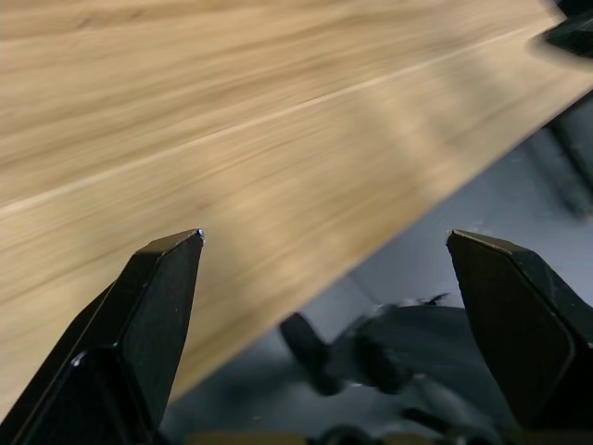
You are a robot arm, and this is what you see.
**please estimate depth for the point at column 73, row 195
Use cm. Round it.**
Maybe 16 centimetres.

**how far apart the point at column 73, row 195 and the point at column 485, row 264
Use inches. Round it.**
Looks like 6 inches.

